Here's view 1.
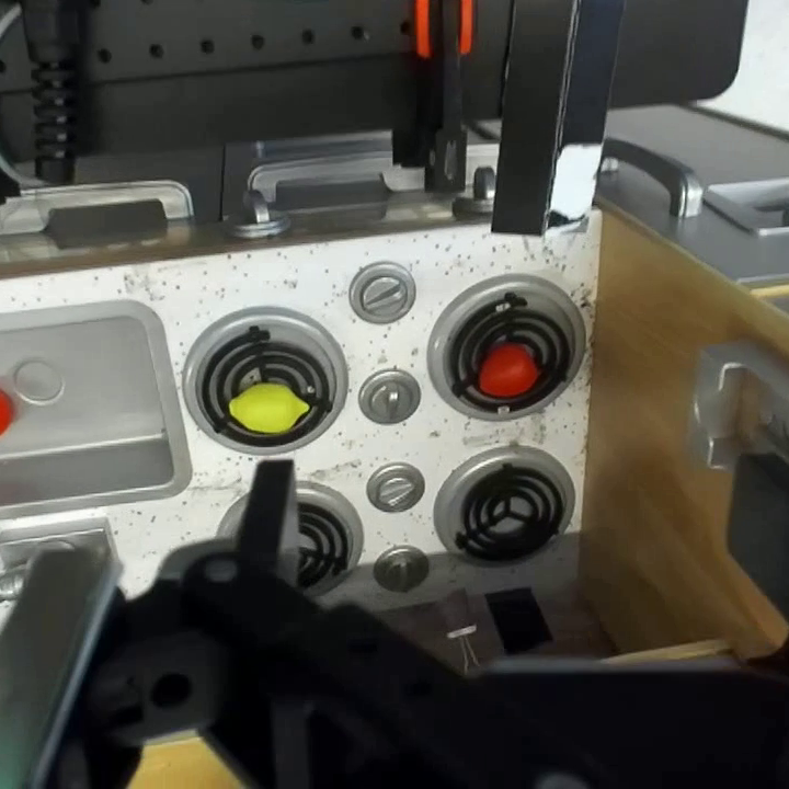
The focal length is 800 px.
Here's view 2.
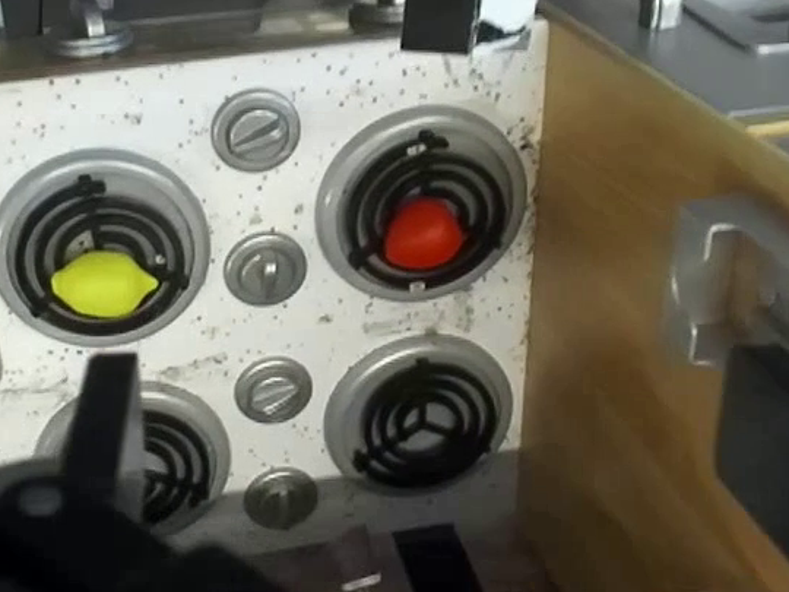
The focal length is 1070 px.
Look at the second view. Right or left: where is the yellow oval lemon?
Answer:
left
